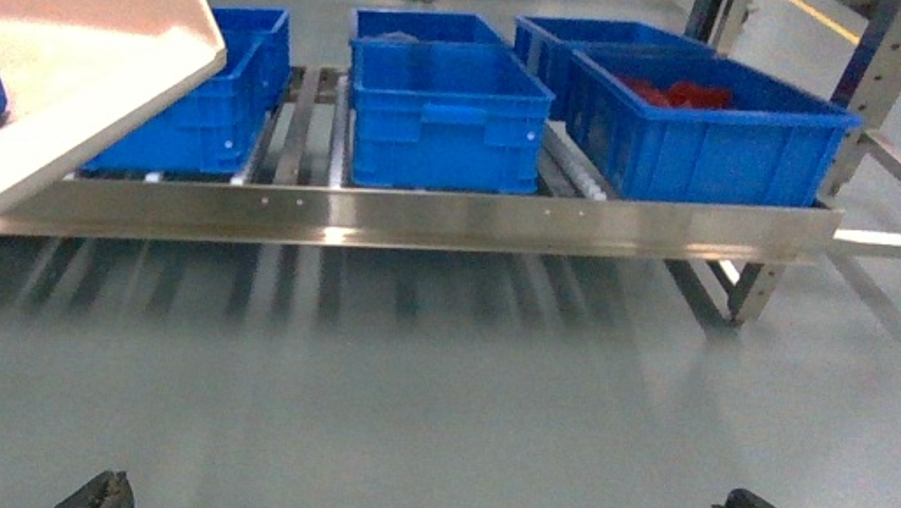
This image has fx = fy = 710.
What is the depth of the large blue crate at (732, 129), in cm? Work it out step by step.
Real span ≈ 47.0 cm
Opposite edges: (567, 122), (841, 135)
Span in pixels = √((841 - 567)² + (135 - 122)²) = 274 px
Distance from the camera = focal length × real span / span in pixels = 710 × 47.0 / 274 = 121.8 cm
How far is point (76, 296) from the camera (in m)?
1.523
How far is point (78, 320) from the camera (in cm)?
146.0
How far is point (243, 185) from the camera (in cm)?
114.6
